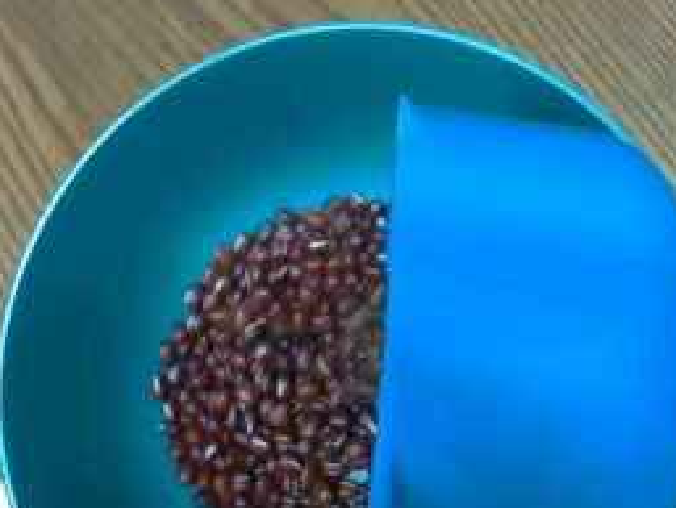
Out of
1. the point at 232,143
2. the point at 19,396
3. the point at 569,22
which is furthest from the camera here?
the point at 569,22

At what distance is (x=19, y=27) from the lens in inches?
13.31

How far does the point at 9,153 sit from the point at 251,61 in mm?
153

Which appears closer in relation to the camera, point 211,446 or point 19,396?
point 19,396

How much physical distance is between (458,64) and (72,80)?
17.8cm

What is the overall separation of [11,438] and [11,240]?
13.5 centimetres

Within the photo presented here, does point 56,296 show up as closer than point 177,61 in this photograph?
Yes

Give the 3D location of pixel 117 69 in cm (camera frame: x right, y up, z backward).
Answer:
(-8.1, 6.7, -32.9)

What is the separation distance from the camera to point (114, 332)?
239 millimetres

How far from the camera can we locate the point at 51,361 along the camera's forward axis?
0.217 metres

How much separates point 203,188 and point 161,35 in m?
0.111

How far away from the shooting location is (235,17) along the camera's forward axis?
0.327 meters

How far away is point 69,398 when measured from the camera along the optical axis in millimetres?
222

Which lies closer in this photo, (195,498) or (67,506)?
(67,506)

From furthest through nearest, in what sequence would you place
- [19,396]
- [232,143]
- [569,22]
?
[569,22]
[232,143]
[19,396]

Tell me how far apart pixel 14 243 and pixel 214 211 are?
109mm

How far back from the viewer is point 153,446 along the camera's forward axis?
246 mm

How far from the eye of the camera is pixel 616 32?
30.5 centimetres

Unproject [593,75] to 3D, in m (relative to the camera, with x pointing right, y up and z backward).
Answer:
(0.091, 0.063, -0.303)

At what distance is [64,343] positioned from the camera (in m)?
0.221

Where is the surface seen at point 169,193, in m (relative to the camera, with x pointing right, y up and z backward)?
(-0.045, 0.016, -0.236)

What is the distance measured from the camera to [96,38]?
33.3 cm
